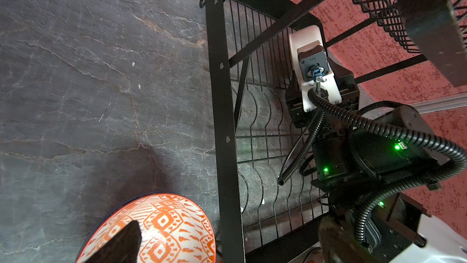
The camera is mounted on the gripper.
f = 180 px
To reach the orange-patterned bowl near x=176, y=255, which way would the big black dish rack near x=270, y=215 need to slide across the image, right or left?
Left
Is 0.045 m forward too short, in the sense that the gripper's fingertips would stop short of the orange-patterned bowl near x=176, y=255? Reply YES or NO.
YES
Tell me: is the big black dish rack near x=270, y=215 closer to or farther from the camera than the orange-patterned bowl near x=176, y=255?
Farther
